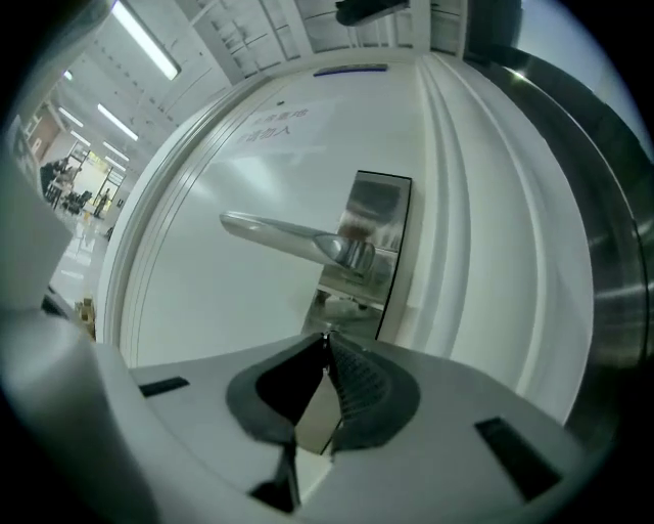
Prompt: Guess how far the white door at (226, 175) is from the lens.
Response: 28 cm

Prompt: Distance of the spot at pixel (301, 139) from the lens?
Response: 25 cm

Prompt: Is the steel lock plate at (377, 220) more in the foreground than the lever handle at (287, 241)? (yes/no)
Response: No

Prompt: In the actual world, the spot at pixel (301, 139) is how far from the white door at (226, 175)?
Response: 18 cm

